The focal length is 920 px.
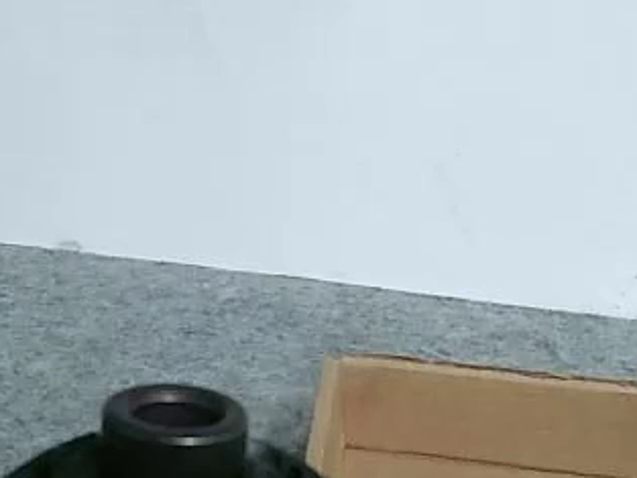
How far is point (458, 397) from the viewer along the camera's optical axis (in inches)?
13.16

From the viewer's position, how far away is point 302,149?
449mm

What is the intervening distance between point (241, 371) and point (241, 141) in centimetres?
12.0

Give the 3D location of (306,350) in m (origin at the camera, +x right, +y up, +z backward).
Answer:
(-0.005, -0.050, -0.412)

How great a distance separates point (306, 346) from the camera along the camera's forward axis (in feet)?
1.36

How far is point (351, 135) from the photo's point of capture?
0.44 metres

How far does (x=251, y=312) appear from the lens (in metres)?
0.44

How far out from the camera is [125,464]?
10.3cm

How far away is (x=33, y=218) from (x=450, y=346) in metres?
0.23

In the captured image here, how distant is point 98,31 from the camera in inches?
17.06

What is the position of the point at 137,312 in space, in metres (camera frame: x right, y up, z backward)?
(-0.086, -0.035, -0.431)

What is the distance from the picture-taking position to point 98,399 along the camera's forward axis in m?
0.36

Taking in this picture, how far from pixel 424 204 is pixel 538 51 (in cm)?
8.6

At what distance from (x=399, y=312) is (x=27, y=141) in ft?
0.68

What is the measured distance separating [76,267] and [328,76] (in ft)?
0.53

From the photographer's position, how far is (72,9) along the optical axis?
1.409ft

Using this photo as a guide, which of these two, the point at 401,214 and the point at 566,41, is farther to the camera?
the point at 401,214

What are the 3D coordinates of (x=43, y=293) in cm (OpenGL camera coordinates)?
(-13.5, -2.7, -44.0)

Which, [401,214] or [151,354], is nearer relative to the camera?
[151,354]

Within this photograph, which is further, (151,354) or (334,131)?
(334,131)

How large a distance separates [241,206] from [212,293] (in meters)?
0.05
